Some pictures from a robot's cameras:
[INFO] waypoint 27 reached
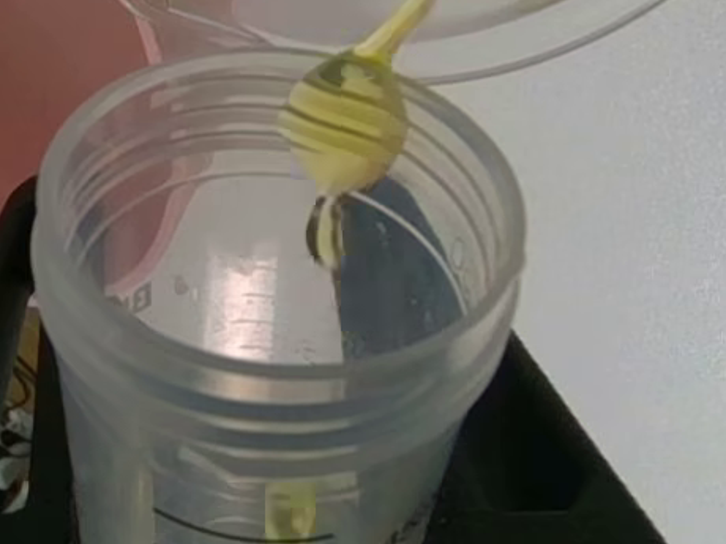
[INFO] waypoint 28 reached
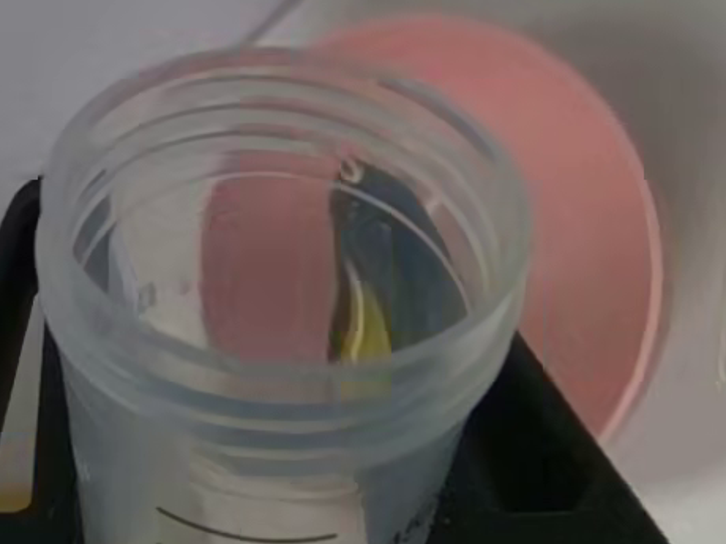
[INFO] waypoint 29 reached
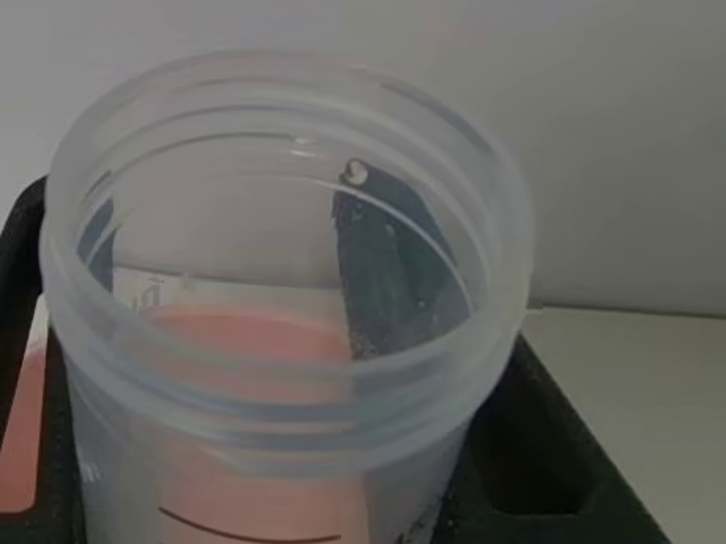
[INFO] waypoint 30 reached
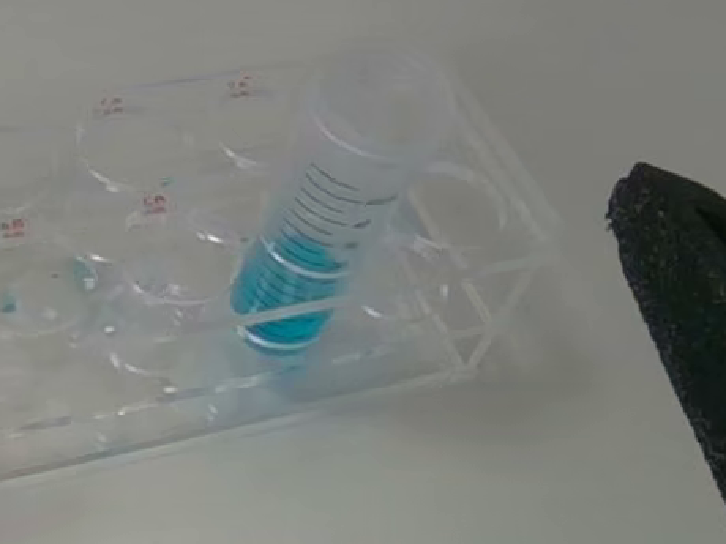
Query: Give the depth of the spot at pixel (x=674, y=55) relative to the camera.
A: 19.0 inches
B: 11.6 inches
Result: A
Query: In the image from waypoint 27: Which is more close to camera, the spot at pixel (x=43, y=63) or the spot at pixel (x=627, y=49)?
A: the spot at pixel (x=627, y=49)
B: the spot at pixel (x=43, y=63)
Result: A
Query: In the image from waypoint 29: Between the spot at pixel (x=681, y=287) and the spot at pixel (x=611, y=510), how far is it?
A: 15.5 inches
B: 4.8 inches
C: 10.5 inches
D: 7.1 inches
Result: C
